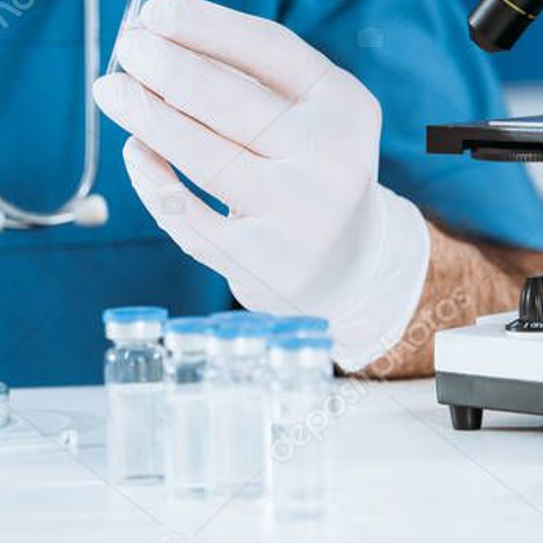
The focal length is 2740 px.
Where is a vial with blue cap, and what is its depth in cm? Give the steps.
Location: (300, 426)
Endpoints: (298, 520), (302, 333)
Apparent span = √((302 − 298)² + (520 − 333)²) = 187 px
Real span ≈ 6.1 cm
Distance from the camera = focal length × real span ÷ apparent span = 2740 × 6.1 ÷ 187 = 89.4 cm
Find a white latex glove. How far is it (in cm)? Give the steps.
Location: (267, 171)
Endpoints: (142, 10), (402, 335)
Apparent span = √((402 − 142)² + (335 − 10)²) = 416 px
Real span ≈ 16.4 cm
Distance from the camera = focal length × real span ÷ apparent span = 2740 × 16.4 ÷ 416 = 108.0 cm
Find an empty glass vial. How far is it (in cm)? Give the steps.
Location: (187, 408)
Endpoints: (184, 317), (192, 498)
Apparent span = √((192 − 184)² + (498 − 317)²) = 181 px
Real span ≈ 5.9 cm
Distance from the camera = focal length × real span ÷ apparent span = 2740 × 5.9 ÷ 181 = 89.3 cm
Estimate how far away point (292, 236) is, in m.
1.08
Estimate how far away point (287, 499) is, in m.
0.88
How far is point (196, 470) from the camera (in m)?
0.90
